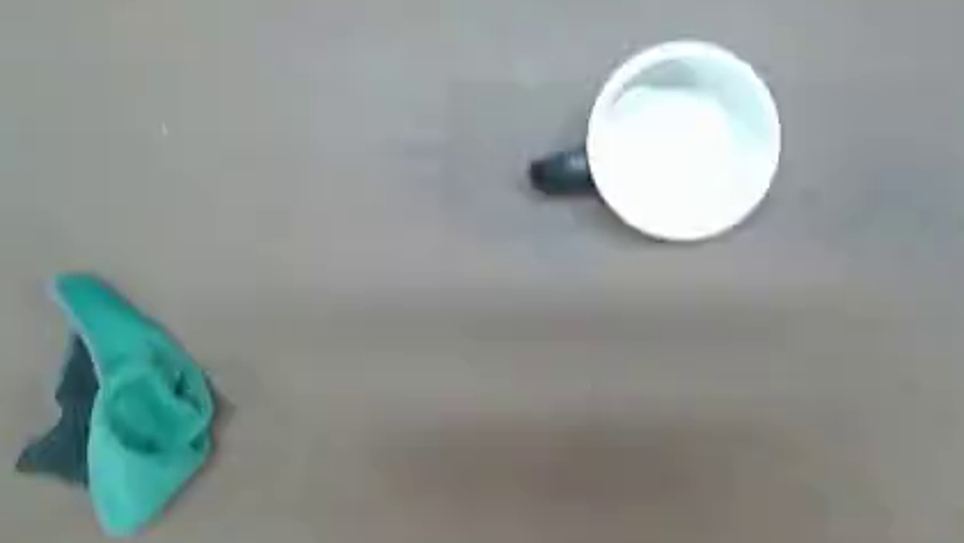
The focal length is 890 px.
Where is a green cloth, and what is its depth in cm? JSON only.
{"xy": [149, 443], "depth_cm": 51.7}
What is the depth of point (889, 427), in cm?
54.5
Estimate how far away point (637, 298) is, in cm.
53.5
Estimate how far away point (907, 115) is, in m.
0.514
